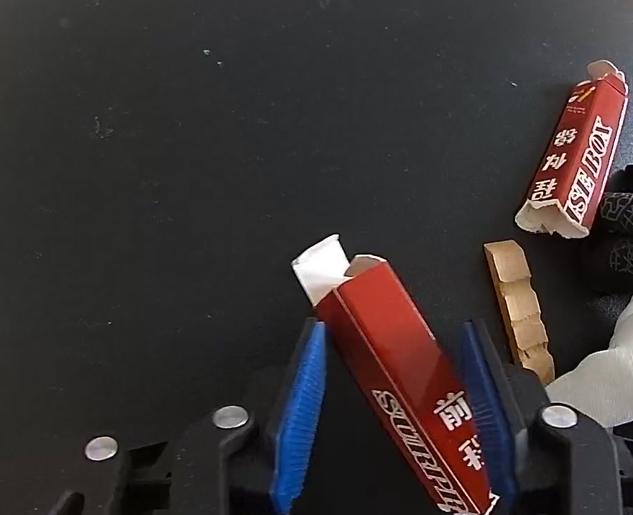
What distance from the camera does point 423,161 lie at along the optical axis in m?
0.150

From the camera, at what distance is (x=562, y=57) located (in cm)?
17.0

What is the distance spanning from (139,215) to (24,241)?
1.94 inches

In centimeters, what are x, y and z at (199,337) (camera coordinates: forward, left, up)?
(13.0, 3.6, -2.4)

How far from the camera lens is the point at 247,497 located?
2.72 inches

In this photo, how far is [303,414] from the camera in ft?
0.299

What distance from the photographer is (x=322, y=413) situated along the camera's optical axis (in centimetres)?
12.4

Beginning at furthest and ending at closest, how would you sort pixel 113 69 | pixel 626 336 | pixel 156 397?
pixel 113 69
pixel 156 397
pixel 626 336

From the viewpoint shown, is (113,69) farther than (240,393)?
Yes

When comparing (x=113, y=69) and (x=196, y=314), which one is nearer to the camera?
(x=196, y=314)

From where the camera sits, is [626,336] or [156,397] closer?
[626,336]

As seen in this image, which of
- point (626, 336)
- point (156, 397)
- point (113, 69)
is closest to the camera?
point (626, 336)

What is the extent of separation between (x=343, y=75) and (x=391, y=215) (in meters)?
0.061

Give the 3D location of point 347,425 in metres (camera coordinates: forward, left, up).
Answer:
(0.123, -0.008, -0.049)

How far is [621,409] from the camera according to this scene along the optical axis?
0.089m

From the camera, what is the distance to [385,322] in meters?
0.114

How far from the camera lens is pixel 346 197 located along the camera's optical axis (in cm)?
14.5

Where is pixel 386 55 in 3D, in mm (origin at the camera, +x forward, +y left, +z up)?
(164, -26, 81)

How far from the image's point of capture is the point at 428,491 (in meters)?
0.116

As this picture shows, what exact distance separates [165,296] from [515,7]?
0.204 metres

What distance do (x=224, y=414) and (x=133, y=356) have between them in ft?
0.194

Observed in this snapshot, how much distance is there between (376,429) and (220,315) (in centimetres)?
5.7
